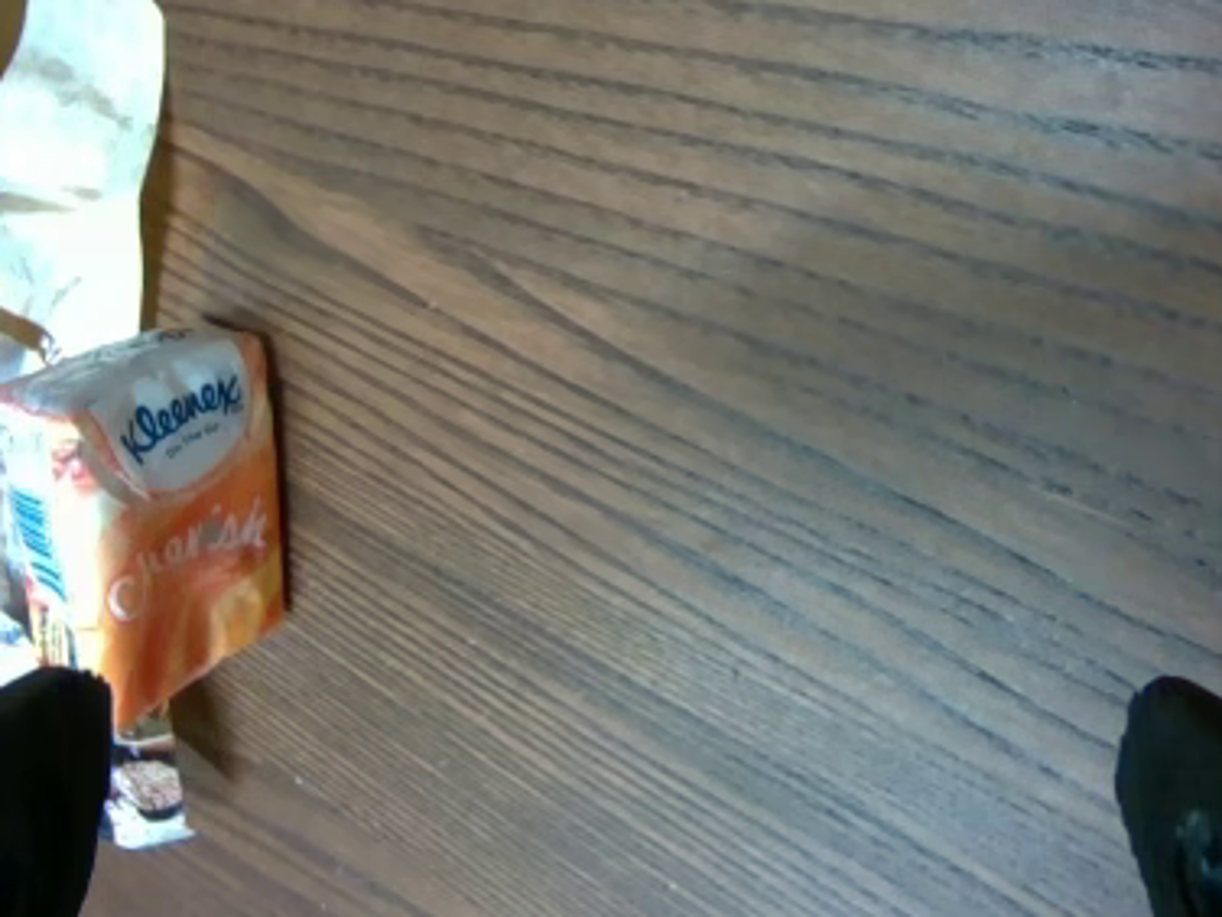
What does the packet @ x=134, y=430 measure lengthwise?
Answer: Approx. 3.1 inches
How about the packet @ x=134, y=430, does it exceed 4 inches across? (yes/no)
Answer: No
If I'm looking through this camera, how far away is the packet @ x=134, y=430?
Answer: Approx. 8.1 inches
